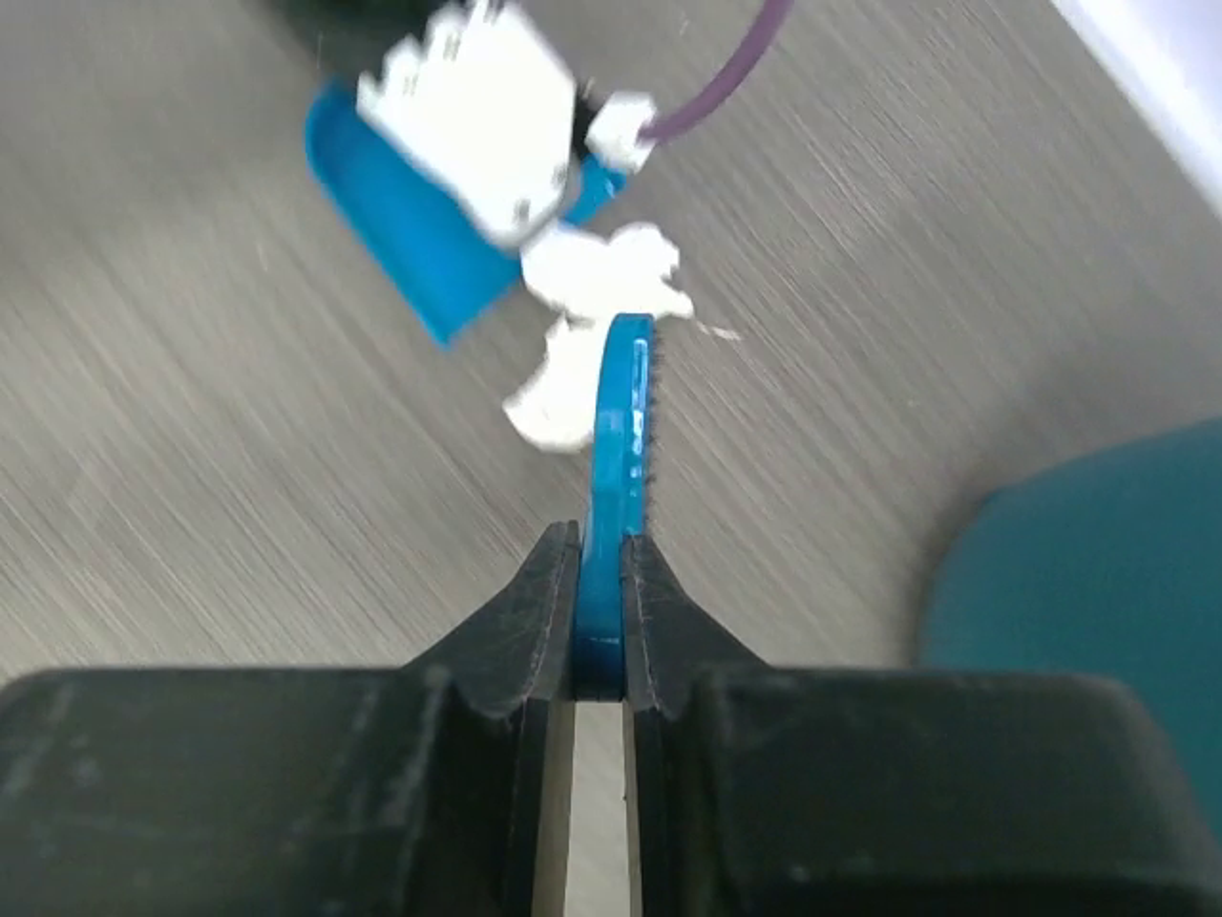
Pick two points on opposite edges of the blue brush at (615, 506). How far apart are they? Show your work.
True size ~ 1.2 cm
Endpoints: (588, 504), (645, 509)
Size in pixels = sqrt((645 - 588)**2 + (509 - 504)**2) = 57 px
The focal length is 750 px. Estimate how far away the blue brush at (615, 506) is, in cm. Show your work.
Distance = focal length * true size / size in pixels = 750 * 1.2 / 57 = 15.8 cm
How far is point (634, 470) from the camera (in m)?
0.16
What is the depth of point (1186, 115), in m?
0.47
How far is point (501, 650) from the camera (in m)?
0.09
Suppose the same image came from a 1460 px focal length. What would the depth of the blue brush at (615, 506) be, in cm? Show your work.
Distance = focal length * true size / size in pixels = 1460 * 1.2 / 57 = 30.7 cm
